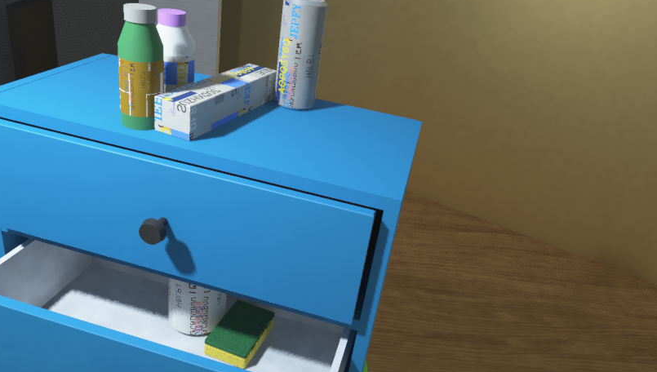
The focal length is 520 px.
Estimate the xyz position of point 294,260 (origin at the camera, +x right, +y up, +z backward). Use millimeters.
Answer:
(-35, -76, -534)

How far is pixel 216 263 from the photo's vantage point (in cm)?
56.0

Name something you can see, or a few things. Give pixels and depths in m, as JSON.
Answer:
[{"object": "bottle", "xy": [139, 67], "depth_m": 0.517}, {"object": "can", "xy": [299, 51], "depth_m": 0.628}, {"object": "box", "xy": [213, 101], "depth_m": 0.559}, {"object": "sponge", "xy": [239, 334], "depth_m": 0.691}]

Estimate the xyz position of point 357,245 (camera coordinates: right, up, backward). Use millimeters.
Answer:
(28, -58, -508)

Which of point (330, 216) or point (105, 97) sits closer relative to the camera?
point (330, 216)

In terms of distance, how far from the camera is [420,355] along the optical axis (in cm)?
219.9

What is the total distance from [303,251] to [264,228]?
0.148 feet

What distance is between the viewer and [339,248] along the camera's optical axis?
1.687 ft

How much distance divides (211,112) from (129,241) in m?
0.17

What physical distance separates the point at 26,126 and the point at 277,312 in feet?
1.33

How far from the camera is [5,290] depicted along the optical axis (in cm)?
64.1

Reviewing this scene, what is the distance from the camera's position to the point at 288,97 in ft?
2.15

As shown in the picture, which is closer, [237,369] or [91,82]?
[237,369]

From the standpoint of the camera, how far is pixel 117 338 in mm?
515

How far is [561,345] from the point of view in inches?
93.59

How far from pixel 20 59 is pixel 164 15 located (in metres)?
2.40

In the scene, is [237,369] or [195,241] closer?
[237,369]

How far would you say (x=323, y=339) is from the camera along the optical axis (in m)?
0.74
